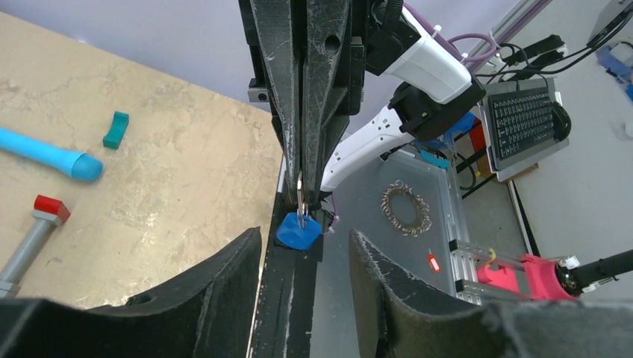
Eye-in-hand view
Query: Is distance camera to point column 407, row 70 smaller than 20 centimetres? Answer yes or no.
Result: No
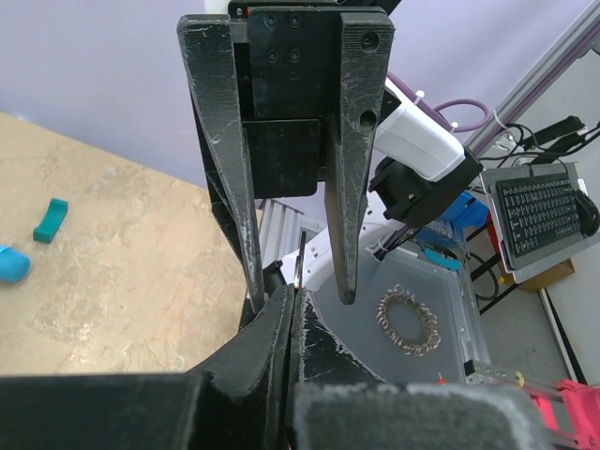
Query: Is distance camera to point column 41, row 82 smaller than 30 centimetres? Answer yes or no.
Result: No
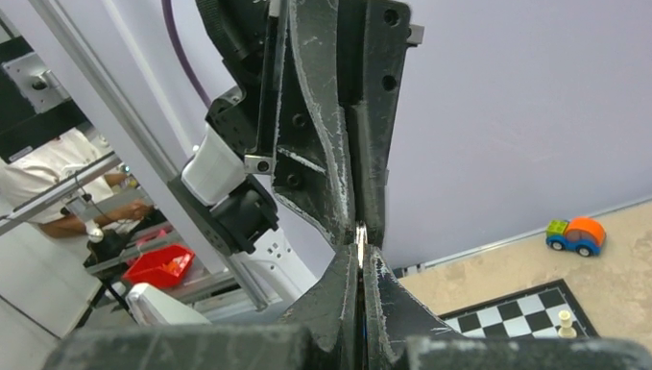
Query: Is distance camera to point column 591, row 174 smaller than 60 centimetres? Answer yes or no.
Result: No
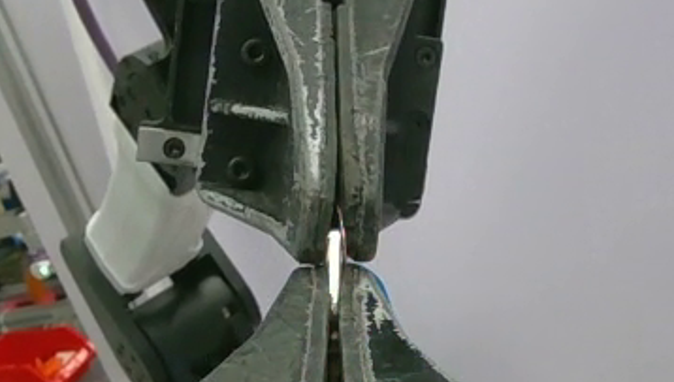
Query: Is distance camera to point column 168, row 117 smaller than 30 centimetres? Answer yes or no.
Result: Yes
